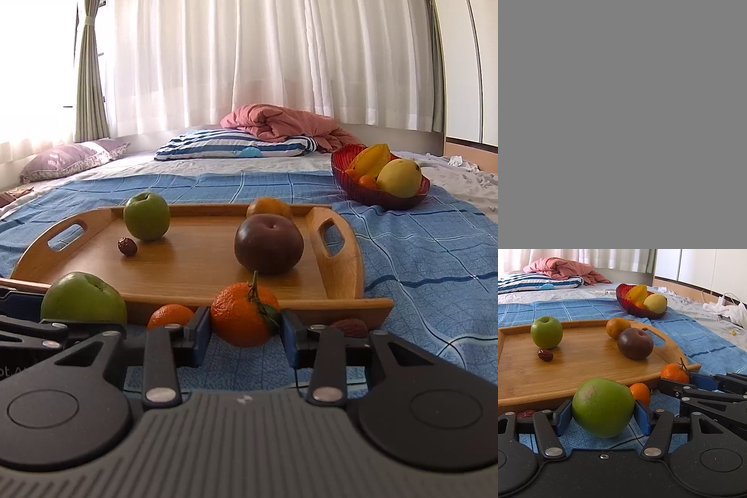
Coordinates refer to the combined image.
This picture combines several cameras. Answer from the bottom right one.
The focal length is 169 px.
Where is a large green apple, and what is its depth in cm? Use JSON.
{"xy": [603, 407], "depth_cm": 12.5}
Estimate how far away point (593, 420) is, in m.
0.126
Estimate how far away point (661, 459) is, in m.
0.055
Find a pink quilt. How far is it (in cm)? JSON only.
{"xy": [560, 268], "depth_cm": 102.7}
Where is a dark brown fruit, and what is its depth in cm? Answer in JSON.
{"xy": [634, 346], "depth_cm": 28.6}
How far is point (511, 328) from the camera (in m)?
0.345
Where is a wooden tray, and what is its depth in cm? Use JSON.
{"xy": [519, 387], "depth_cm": 21.1}
